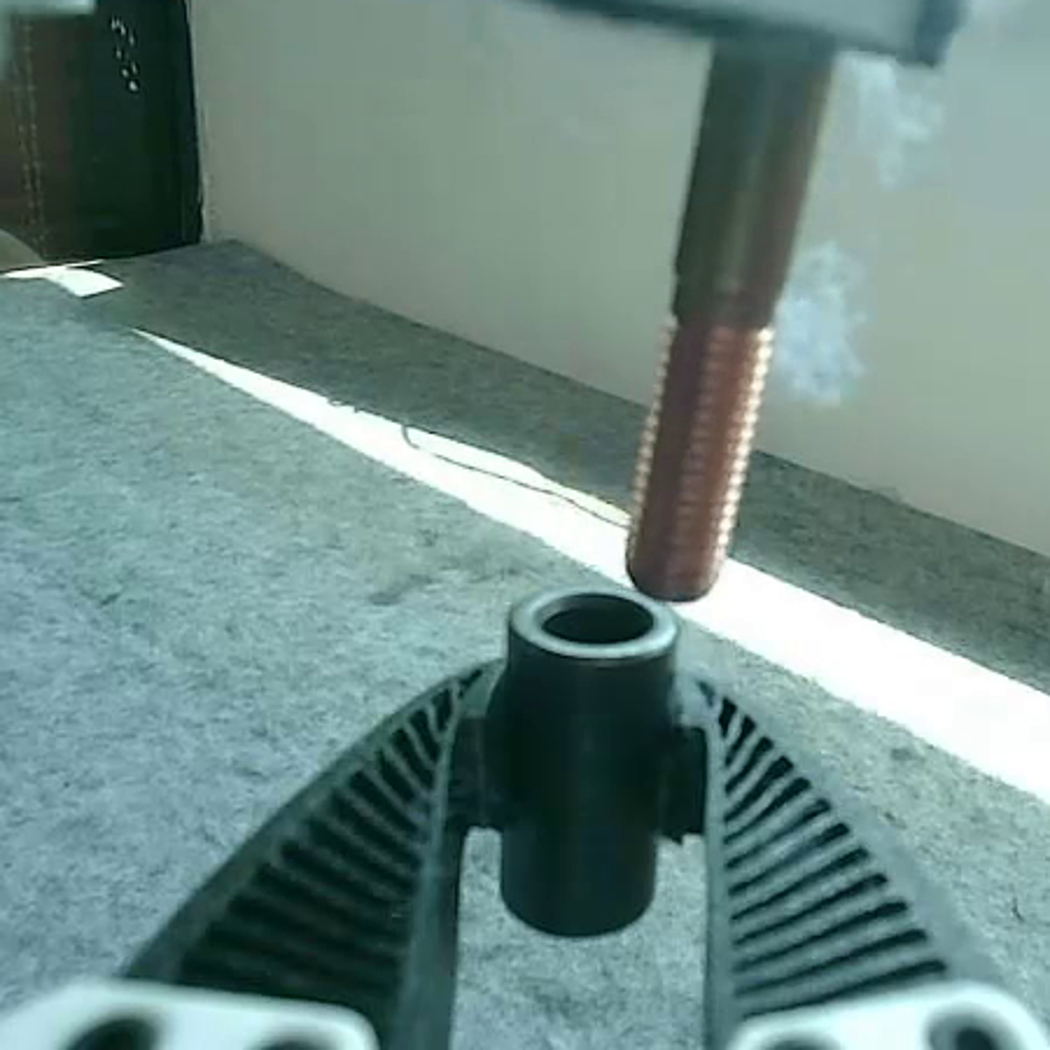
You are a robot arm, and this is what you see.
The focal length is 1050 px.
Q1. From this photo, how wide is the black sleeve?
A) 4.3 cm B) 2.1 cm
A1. B

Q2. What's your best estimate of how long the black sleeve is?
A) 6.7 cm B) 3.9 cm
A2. B

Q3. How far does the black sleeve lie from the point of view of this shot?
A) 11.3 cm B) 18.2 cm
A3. A

